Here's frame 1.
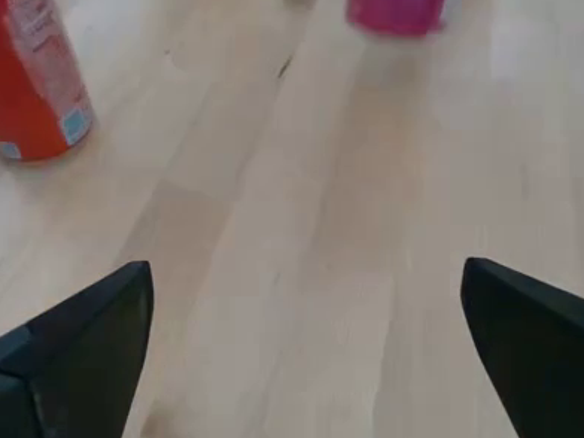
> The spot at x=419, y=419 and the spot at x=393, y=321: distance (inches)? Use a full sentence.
The spot at x=393, y=321 lies at a distance from the spot at x=419, y=419 of about 1.8 inches.
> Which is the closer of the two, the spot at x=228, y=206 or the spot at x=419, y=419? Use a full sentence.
Out of the spot at x=228, y=206 and the spot at x=419, y=419, closest to the camera is the spot at x=419, y=419.
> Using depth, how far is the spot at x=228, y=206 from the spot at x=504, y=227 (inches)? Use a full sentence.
Between the spot at x=228, y=206 and the spot at x=504, y=227, the distance is 6.0 inches.
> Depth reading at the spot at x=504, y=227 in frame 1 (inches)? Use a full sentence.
From the lens, the spot at x=504, y=227 in frame 1 is about 10.8 inches away.
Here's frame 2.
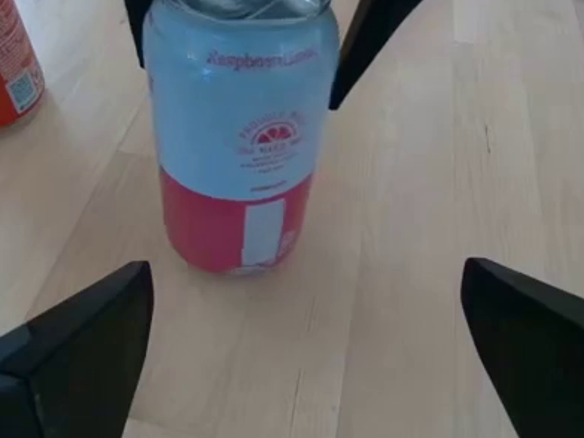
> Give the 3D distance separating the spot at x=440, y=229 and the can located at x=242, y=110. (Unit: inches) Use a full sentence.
Taking depth into account, the spot at x=440, y=229 and the can located at x=242, y=110 are 5.8 inches apart.
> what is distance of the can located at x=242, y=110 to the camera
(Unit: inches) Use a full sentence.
The z-distance from the camera to the can located at x=242, y=110 is 5.5 inches.
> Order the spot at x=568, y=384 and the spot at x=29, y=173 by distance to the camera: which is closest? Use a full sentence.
Out of the spot at x=568, y=384 and the spot at x=29, y=173, closest to the camera is the spot at x=568, y=384.
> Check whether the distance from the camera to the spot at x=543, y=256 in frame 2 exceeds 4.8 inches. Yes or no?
Yes
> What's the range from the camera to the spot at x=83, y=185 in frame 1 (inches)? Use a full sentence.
The distance from the camera to the spot at x=83, y=185 in frame 1 is 10.6 inches.
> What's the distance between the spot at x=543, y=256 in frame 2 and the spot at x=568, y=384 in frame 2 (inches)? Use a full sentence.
The estimated distance from the spot at x=568, y=384 in frame 2 to the spot at x=543, y=256 in frame 2 is 7.5 inches.
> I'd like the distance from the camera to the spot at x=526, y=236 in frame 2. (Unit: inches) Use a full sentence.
In camera coordinates, the spot at x=526, y=236 in frame 2 has a depth of 10.1 inches.
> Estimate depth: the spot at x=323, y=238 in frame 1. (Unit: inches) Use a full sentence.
The spot at x=323, y=238 in frame 1 is at a depth of 10.3 inches.
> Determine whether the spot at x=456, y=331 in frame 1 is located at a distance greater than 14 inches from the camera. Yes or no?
No
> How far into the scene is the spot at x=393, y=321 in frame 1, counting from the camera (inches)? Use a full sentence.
The camera sees the spot at x=393, y=321 in frame 1 at a depth of 9.4 inches.
